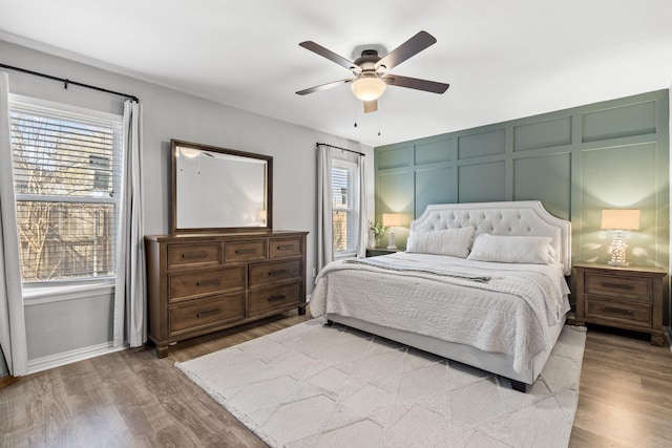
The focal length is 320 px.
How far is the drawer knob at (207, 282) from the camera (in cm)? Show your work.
Endpoints: (196, 283), (219, 280)
True span ≈ 23.2 cm
Span in pixels = √((219 − 196)² + (283 − 280)²) = 23 px
Distance = focal length × true span ÷ span in pixels = 320 × 23.2 ÷ 23 = 322.8 cm
